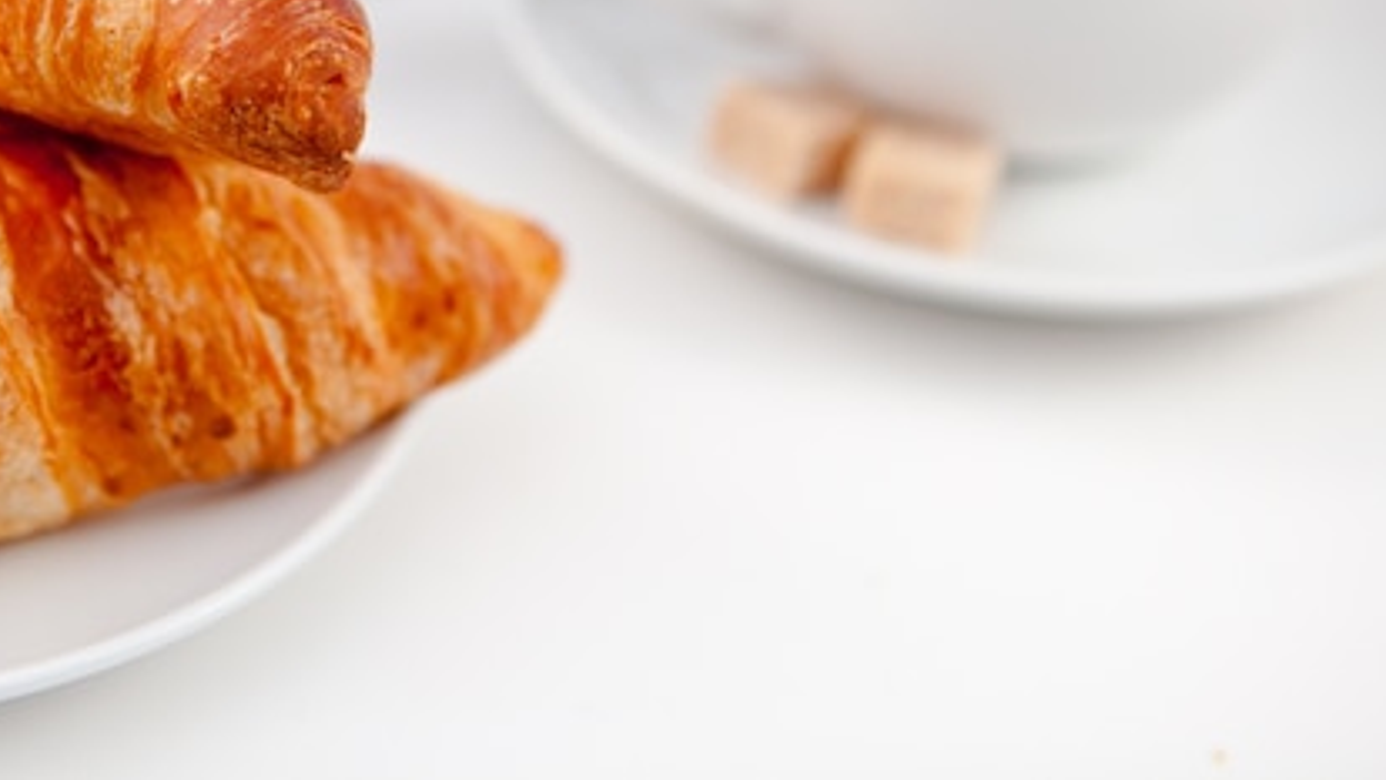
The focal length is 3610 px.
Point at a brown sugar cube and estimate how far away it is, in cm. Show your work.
Pixel: (785, 135)
Edges: (711, 128), (855, 138)
Span in pixels = sqrt((855 - 711)^2 + (138 - 128)^2) = 144 px
Real span: about 2.1 cm
Distance = focal length * real span / span in pixels = 3610 * 2.1 / 144 = 52.6 cm
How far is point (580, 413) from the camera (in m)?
0.497
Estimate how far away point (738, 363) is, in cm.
50.9
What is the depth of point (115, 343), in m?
0.439
